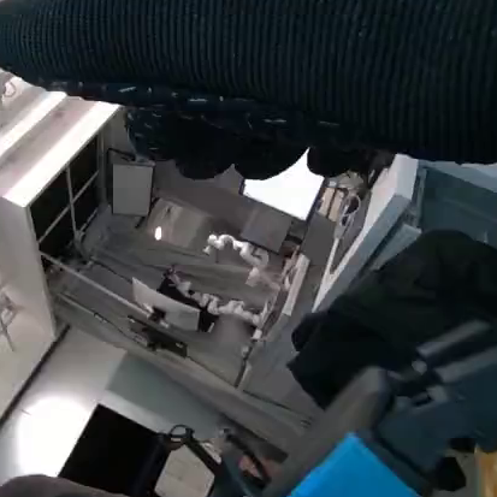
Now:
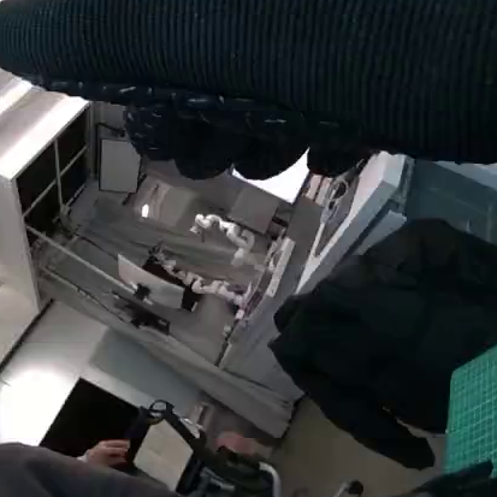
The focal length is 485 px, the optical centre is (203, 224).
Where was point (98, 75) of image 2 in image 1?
on the gripper
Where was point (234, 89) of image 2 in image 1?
on the gripper
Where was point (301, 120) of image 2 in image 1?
on the gripper
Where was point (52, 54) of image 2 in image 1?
on the gripper
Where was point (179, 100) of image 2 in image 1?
on the gripper
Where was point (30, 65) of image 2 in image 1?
on the gripper
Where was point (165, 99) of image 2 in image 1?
on the gripper
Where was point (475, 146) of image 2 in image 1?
on the gripper
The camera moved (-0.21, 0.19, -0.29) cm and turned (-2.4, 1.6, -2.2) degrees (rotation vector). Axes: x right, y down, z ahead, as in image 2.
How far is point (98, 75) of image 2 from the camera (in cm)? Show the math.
In image 1: it moves with the camera, so can't triangulate
Depth ~ 8.3 cm
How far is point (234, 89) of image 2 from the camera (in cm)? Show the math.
In image 1: it moves with the camera, so can't triangulate
Depth ~ 7.6 cm
